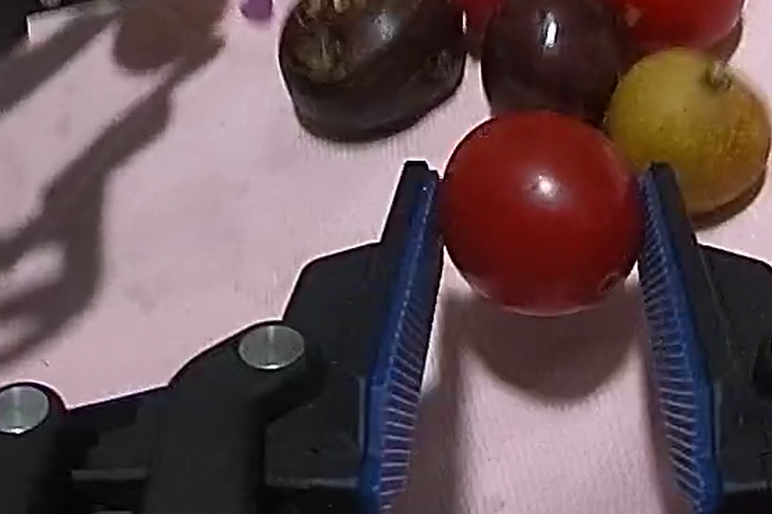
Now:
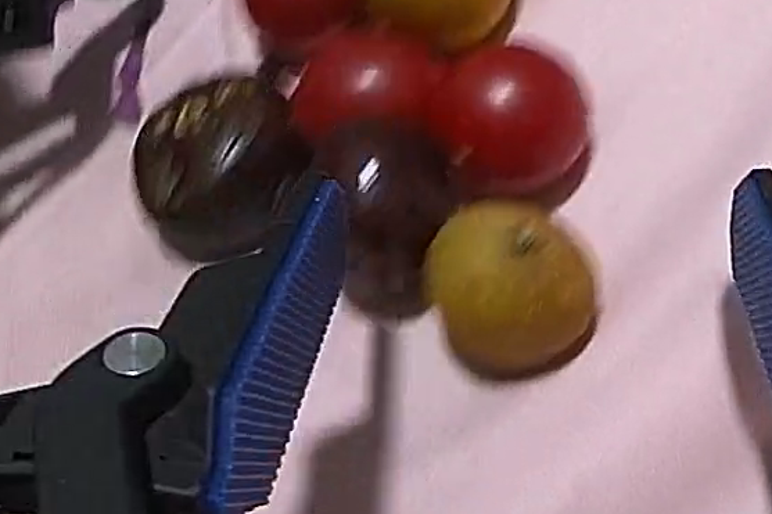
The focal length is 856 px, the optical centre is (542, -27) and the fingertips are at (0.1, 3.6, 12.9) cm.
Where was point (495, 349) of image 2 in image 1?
[688, 184]
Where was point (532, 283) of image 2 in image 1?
[725, 117]
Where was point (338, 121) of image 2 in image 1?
out of view
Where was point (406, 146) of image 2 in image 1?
[583, 2]
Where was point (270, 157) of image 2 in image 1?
[431, 30]
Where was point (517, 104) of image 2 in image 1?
out of view
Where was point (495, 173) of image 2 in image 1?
[660, 34]
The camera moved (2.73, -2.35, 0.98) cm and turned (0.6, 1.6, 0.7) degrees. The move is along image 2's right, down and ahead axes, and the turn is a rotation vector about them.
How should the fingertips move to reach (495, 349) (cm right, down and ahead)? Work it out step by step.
Same point in image 1: (688, 184)
Lens distortion: large, but it has little effect on this depth
Without the rotation = (688, 184) rotated by (-0.6, -1.6, -0.7) degrees = (666, 191)
Parallax in x = 666 − 495 = 171 px
Pixels from centre = 666 − 542 = 124 px
Depth = (focal length × move right − pixels from centre × move ahead) ÷ parallax = (856 × 2.73 − 124 × 0.98) ÷ 171 = (2336.88 − 121.52) ÷ 171 = 2215.36 ÷ 171 = 13.0 cm
Right of the camera ≈ -0.8 cm
Down from the camera ≈ 6.2 cm
From the fingertips = (right, down, depth) − fingertips = (-0.8, 6.2, 13.0) − (0.1, 3.6, 12.9) = (-0.9, 2.6, 0.1) cm
Between the fingers? no
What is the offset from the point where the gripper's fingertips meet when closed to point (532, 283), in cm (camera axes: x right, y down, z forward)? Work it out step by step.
Same point in image 1: (725, 117)
Lens distortion: small
Without the rotation = (725, 117) rotated by (-0.6, -1.6, -0.7) degrees = (702, 123)
Parallax in x = 702 − 532 = 170 px
Pixels from centre = 702 − 542 = 160 px
Depth = (focal length × move right − pixels from centre × move ahead) ÷ parallax = (856 × 2.73 − 160 × 0.98) ÷ 170 = (2336.88 − 156.8) ÷ 170 = 2180.08 ÷ 170 = 12.8 cm
Right of the camera ≈ -0.2 cm
Down from the camera ≈ 4.9 cm
From the fingertips = (right, down, depth) − fingertips = (-0.2, 4.9, 12.8) − (0.1, 3.6, 12.9) = (-0.3, 1.3, -0.1) cm
Between the fingers? maybe
